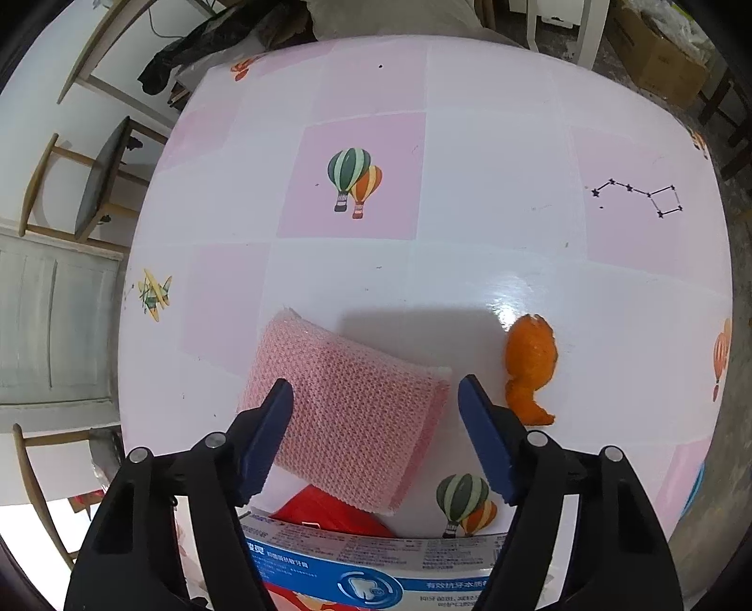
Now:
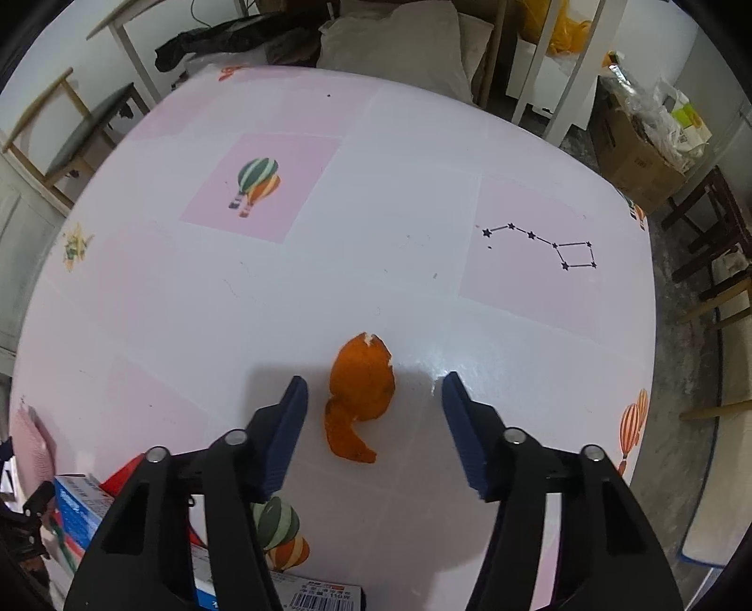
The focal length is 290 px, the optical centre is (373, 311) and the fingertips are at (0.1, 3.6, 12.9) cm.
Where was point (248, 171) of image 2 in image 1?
[338, 167]
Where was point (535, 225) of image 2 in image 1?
[629, 177]
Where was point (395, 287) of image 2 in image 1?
[538, 263]
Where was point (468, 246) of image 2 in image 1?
[584, 208]
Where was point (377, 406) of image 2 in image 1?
[549, 375]
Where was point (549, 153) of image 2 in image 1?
[611, 90]
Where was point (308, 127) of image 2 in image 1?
[379, 105]
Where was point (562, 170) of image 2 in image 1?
[629, 109]
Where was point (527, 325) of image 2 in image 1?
[643, 278]
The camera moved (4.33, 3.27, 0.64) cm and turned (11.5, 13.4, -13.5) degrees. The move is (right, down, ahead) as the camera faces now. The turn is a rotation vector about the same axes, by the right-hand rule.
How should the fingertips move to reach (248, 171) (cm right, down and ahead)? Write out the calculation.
Match in image 1: (338, 167)
Lens distortion: too large to triangulate
Depth: about 17.9 cm
Right of the camera: about -9.1 cm
Down from the camera: about -10.2 cm
Offset = (right, down, depth) - fingertips = (-9.1, -10.2, 17.9) - (0.1, 3.6, 12.9) = (-9.2, -13.8, 5.0) cm
Would closing now pinch that exact spot? no
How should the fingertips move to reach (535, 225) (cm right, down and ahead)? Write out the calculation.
Match in image 1: (629, 177)
Lens distortion: too large to triangulate
Depth: about 15.8 cm
Right of the camera: about 10.3 cm
Down from the camera: about -5.5 cm
Offset = (right, down, depth) - fingertips = (10.3, -5.5, 15.8) - (0.1, 3.6, 12.9) = (10.2, -9.1, 2.9) cm
Would closing now pinch that exact spot? no
